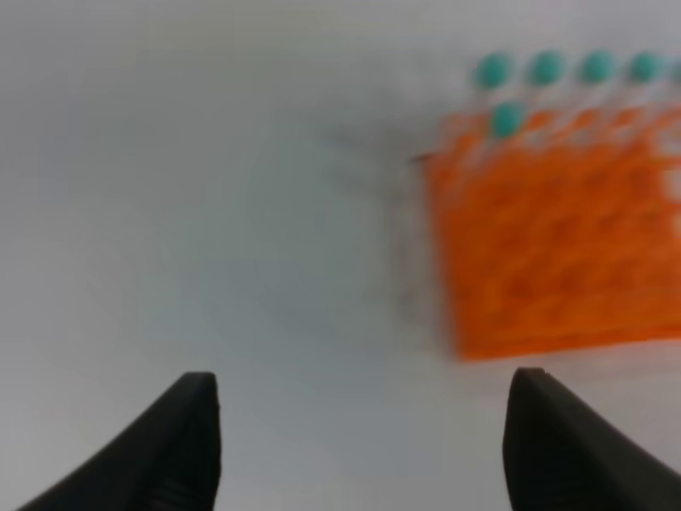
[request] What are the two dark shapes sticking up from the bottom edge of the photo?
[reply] They are the fingers of the gripper that the camera is mounted on.
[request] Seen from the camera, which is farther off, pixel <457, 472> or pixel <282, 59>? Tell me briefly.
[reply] The farther one is pixel <282, 59>.
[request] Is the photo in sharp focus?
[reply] No, the photo is quite blurry, so fine details are hard to make out.
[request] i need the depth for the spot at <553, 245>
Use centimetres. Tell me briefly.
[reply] Depth: 47.8 centimeters.
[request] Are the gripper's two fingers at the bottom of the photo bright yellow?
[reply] No, they are black.
